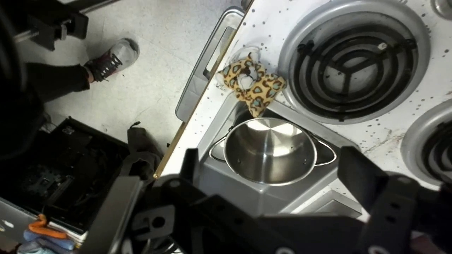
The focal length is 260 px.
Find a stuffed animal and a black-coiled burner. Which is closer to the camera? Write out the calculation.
Stuffed animal: pixel (256, 85), depth ≈ 27.1 cm
Black-coiled burner: pixel (368, 47), depth ≈ 23.5 cm
Depths: 23.5 < 27.1
Closer: black-coiled burner
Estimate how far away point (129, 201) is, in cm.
9.5
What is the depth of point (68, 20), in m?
0.223
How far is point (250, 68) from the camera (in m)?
0.266
